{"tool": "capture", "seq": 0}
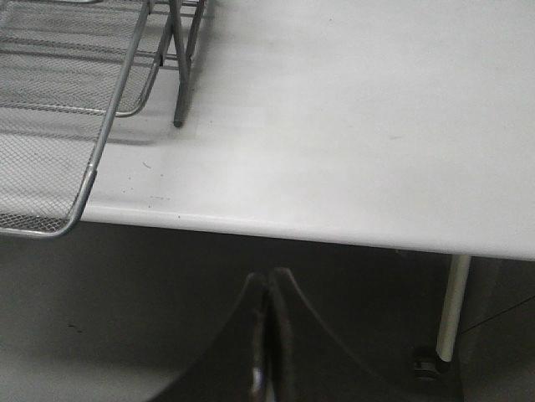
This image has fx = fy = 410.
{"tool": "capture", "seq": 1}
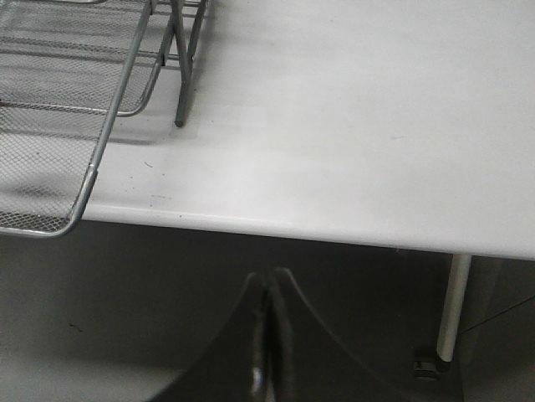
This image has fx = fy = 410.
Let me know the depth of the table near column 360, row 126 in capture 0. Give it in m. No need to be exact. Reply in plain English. Judging by eye, the table near column 360, row 126 in capture 0 is 0.47 m from the camera.
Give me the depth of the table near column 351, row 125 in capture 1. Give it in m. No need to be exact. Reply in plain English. The range from the camera to the table near column 351, row 125 in capture 1 is 0.47 m.
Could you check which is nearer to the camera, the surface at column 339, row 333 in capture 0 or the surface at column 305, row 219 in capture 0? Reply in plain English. The nearer to the camera, of the surface at column 339, row 333 in capture 0 and the surface at column 305, row 219 in capture 0, is the surface at column 305, row 219 in capture 0.
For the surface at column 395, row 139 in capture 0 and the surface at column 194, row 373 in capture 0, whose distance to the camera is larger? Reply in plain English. Seen from the camera, of the surface at column 395, row 139 in capture 0 and the surface at column 194, row 373 in capture 0 the further one is the surface at column 395, row 139 in capture 0.
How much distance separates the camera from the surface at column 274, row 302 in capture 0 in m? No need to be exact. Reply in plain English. Measured from the camera, the surface at column 274, row 302 in capture 0 is 0.09 m away.
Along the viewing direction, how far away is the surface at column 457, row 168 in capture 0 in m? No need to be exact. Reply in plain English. The distance from the camera to the surface at column 457, row 168 in capture 0 is 0.44 m.
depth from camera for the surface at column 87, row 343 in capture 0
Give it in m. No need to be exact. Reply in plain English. The surface at column 87, row 343 in capture 0 sits 1.05 m from the camera.
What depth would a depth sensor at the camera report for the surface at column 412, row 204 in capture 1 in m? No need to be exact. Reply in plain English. The surface at column 412, row 204 in capture 1 appears at a camera distance of 0.42 m.
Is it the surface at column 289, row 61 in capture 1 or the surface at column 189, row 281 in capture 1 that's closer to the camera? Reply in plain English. Of the surface at column 289, row 61 in capture 1 and the surface at column 189, row 281 in capture 1, nearest the camera position is the surface at column 289, row 61 in capture 1.
